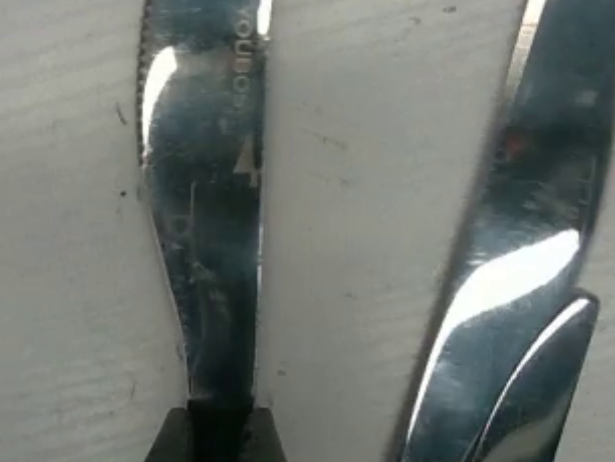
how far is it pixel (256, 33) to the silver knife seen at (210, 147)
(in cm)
I get 2.0 centimetres.
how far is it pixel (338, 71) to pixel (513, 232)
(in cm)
I get 4.1 centimetres.
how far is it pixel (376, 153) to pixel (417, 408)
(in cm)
I get 4.7 centimetres.
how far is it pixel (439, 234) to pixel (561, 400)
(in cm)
I get 3.9 centimetres.
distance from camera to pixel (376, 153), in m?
I'd estimate 0.139 metres.
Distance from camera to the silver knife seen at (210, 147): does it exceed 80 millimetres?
Yes
